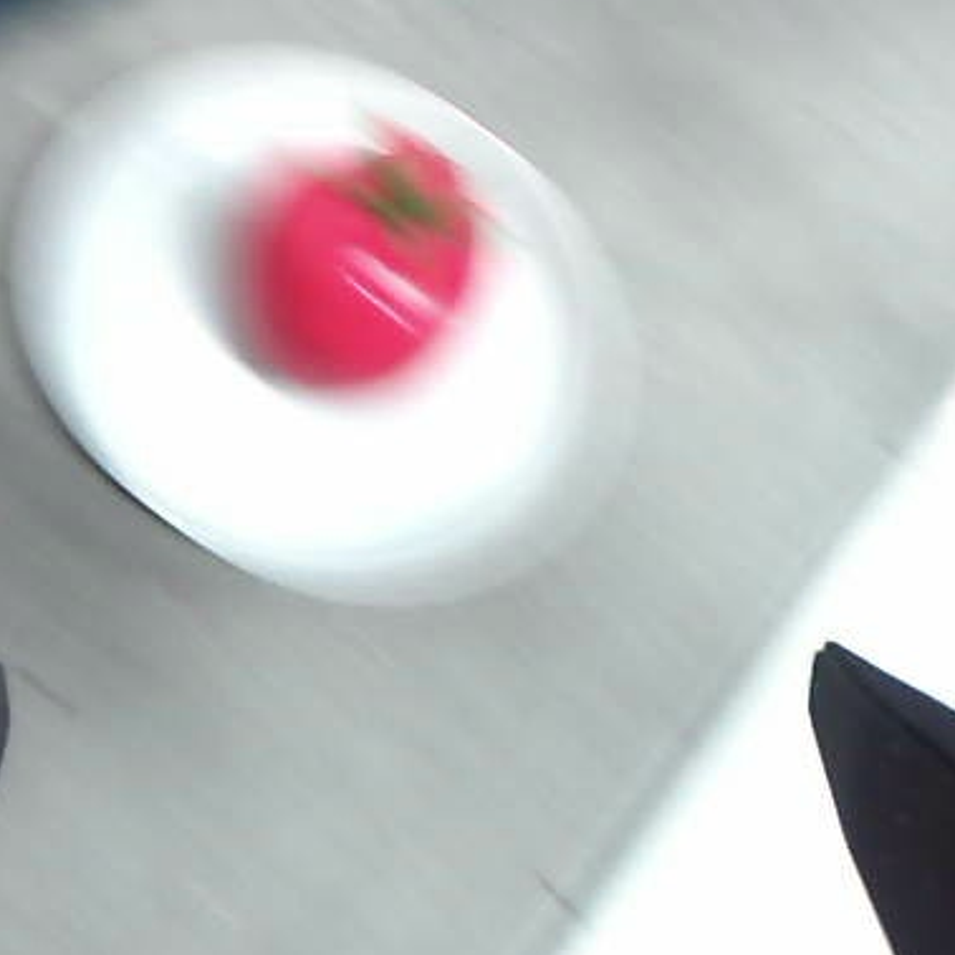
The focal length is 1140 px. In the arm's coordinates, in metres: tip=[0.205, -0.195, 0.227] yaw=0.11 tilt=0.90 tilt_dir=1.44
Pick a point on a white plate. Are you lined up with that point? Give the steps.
White plate: pixel (420, 486)
Where the gripper would land if lowered vertically: (184, 896)
Gap right in the image ≈ 0.063 m
Gap up in the image ≈ 0.121 m
Image right, in the arm's axes = (cos(yaw), sin(yaw)) = (cos(0.11), sin(0.11)) = (0.994, 0.110)
Image up, in the arm's axes = (-sin(yaw), cos(yaw)) = (-0.110, 0.994)
Move = gap right * image right + gap up * image up = 0.063 * (0.994, 0.110) + 0.121 * (-0.110, 0.994) = (0.049, 0.127) m
New position = tip + move = (0.205, -0.195) + (0.049, 0.127) = (0.254, -0.068) m
Length of the move = sqrt(0.049^2 + 0.127^2) = 0.136 m
Lined up (within 0.02 m)? 0.136 >= 0.02, so no
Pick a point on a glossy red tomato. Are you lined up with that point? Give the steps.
Glossy red tomato: pixel (357, 251)
Where the gripper would land if lowered vertically: (184, 896)
Gap right in the image ≈ 0.025 m
Gap up in the image ≈ 0.158 m
Image right, in the arm's axes = (cos(yaw), sin(yaw)) = (cos(0.11), sin(0.11)) = (0.994, 0.110)
Image up, in the arm's axes = (-sin(yaw), cos(yaw)) = (-0.110, 0.994)
Move = gap right * image right + gap up * image up = 0.025 * (0.994, 0.110) + 0.158 * (-0.110, 0.994) = (0.007, 0.160) m
New position = tip + move = (0.205, -0.195) + (0.007, 0.160) = (0.212, -0.035) m
Length of the move = sqrt(0.007^2 + 0.160^2) = 0.160 m
Lined up (within 0.02 m)? 0.160 >= 0.02, so no
